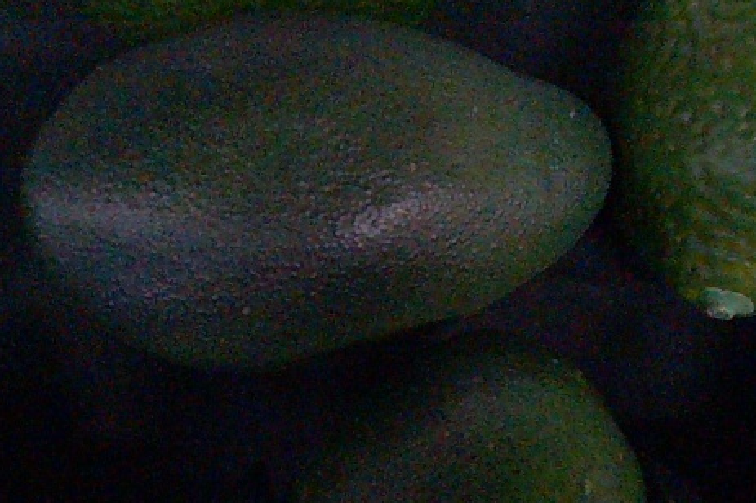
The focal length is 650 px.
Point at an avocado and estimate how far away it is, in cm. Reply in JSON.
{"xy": [315, 186], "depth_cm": 8.1}
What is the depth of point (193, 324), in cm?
8.6
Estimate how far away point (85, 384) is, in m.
0.119
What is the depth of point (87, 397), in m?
0.118
